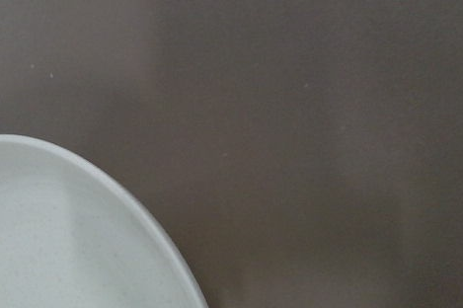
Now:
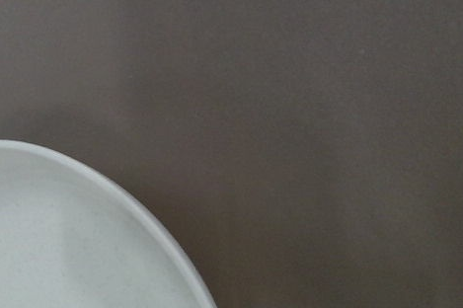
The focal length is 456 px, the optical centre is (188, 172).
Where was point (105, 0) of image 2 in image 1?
[49, 96]
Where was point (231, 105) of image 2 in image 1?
[140, 184]
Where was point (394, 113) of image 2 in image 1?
[248, 199]
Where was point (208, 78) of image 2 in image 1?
[124, 163]
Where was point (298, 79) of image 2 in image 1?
[185, 169]
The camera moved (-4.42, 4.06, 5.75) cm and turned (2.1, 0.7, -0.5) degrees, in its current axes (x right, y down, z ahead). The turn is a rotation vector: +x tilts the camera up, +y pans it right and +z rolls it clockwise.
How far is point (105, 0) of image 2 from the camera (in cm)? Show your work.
Match in image 1: (49, 96)
Lens distortion: small
Corrected for the turn = (49, 96) rotated by (-2.1, -0.7, 0.5) degrees = (44, 112)
Parallax in y = 112 - 0 = 112 px
Pixels from centre = 112 - 172 = -60 px
Depth = (focal length × move down - pixels from centre × move ahead) / parallax = (456 × 4.06 - (-60) × 5.75) / 112 = (1851.36 - (-345)) / 112 = 2196.36 / 112 = 19.6 cm
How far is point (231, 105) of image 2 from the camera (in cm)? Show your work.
Match in image 1: (140, 184)
Lens distortion: small
Corrected for the turn = (140, 184) rotated by (-2.1, -0.7, 0.5) degrees = (134, 200)
Parallax in x = 134 - 231 = -97 px
Pixels from centre = 134 - 188 = -54 px
Depth = (focal length × move right - pixels from centre × move ahead) / parallax = (456 × (-4.42) - (-54) × 5.75) / (-97) = (-2015.52 - (-310.5)) / (-97) = -1705.02 / (-97) = 17.6 cm
